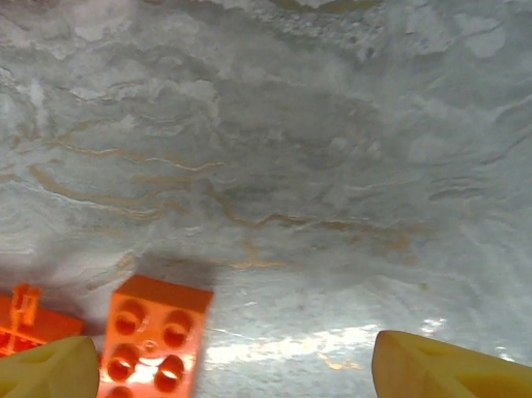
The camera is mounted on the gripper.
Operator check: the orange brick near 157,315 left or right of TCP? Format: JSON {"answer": "left"}
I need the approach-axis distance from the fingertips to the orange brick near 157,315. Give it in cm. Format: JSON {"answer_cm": 3.3}
